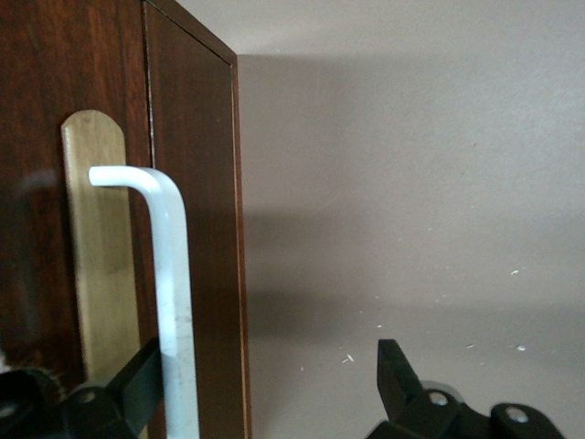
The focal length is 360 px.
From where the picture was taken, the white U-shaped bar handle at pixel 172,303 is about 123 millimetres away.
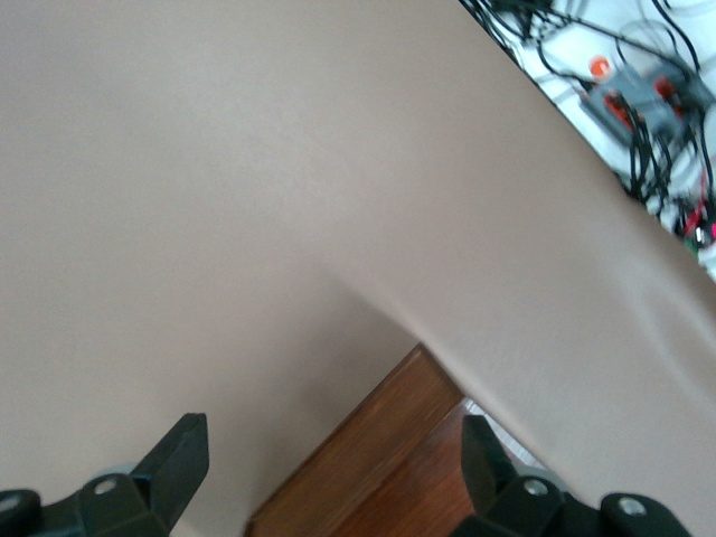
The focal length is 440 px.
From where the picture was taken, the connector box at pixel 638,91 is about 573 millimetres away.
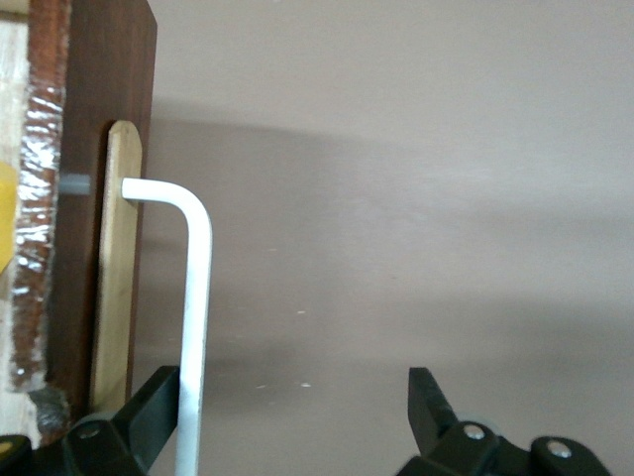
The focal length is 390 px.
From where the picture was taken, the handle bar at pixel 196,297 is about 129 millimetres away.
